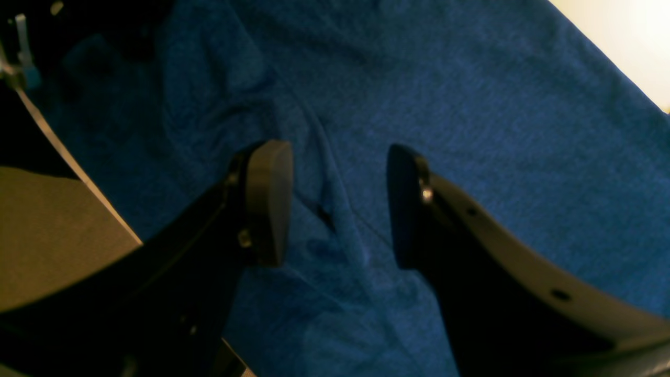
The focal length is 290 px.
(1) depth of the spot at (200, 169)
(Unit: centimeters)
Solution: 21.9 cm
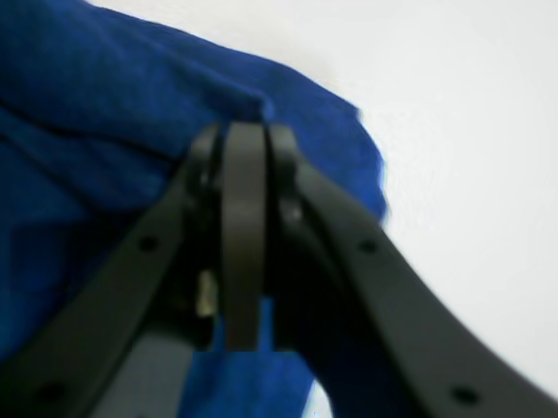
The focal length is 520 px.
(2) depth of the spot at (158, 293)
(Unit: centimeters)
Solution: 7.4 cm
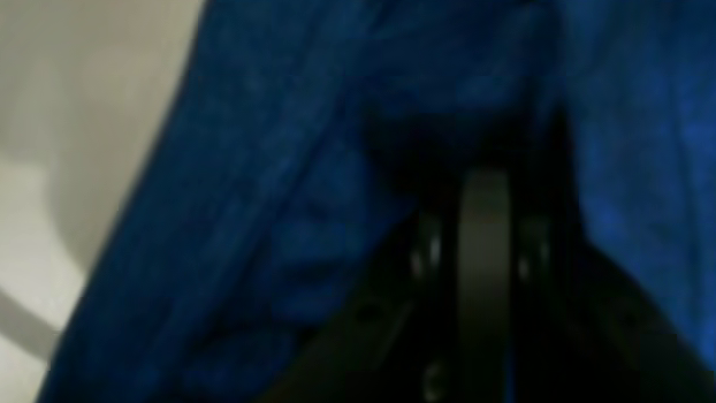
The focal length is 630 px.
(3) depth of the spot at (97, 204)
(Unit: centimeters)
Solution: 18.4 cm
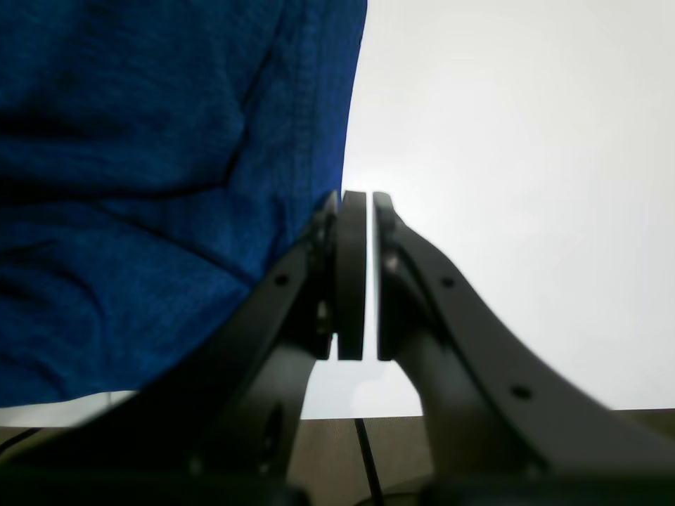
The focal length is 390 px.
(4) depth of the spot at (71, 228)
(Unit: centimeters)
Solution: 14.5 cm
